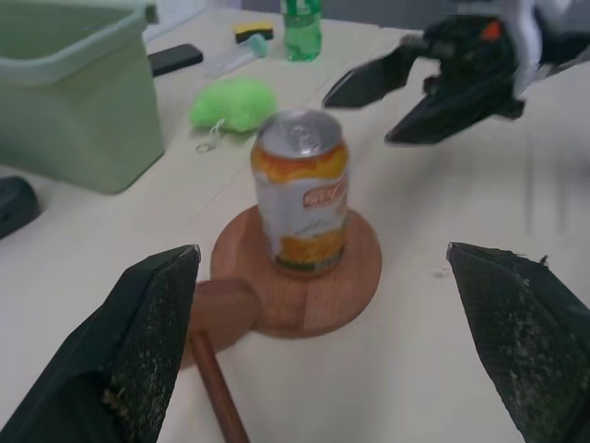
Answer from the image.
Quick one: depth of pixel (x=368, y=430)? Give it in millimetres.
225 millimetres
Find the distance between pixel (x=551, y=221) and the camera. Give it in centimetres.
33.5 centimetres
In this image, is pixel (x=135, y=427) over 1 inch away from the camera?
yes
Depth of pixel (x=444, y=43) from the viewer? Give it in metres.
0.247 metres
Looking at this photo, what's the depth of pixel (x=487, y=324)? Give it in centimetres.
8.4 centimetres
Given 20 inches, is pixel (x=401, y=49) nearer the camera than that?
yes
